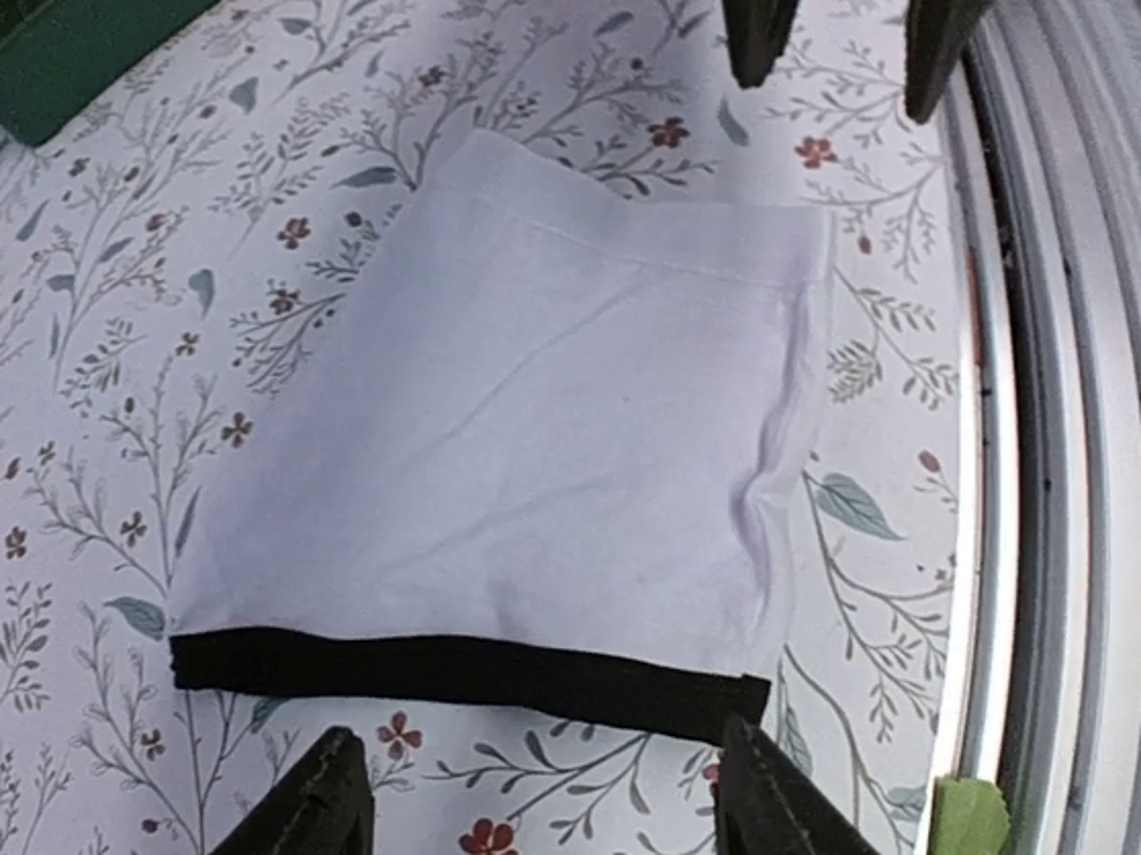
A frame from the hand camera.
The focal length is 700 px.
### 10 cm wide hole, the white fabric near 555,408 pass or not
no

